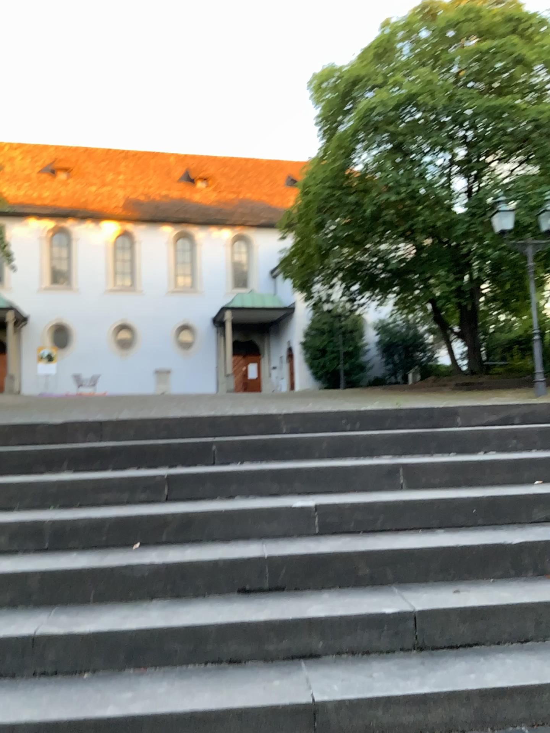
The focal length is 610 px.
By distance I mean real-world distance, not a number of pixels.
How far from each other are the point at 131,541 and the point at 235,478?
2.32 ft

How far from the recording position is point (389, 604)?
7.69 ft

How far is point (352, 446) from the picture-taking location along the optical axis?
3619 millimetres

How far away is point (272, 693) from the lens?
1.94 meters

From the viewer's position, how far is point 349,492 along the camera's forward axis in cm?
317

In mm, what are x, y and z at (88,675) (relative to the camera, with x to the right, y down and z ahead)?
(-642, 1102, 2131)

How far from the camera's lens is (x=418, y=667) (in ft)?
6.90

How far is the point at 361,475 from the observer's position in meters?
3.32

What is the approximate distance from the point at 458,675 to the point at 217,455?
6.12 ft

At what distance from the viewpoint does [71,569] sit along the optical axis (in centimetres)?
260

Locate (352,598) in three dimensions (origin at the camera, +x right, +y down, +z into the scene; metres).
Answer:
(0.31, 0.94, 2.40)

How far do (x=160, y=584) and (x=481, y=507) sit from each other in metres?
1.57

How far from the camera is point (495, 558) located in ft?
8.69

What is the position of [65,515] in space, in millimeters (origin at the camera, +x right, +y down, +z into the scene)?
(-999, 754, 2951)

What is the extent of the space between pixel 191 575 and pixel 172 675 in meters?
0.49

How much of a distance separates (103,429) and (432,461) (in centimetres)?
199

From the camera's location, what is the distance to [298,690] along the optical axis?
6.40 ft

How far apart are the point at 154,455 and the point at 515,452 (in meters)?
2.04
